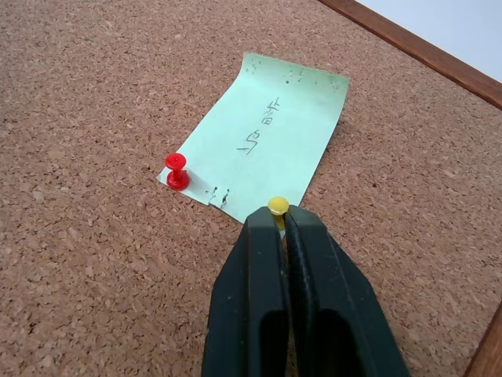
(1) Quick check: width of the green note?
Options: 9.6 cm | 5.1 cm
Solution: 5.1 cm
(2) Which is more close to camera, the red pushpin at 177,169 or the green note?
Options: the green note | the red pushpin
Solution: the red pushpin
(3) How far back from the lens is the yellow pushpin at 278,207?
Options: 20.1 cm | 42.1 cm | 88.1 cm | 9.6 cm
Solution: 9.6 cm
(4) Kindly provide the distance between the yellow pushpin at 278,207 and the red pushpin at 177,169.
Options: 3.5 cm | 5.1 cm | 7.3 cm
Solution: 3.5 cm
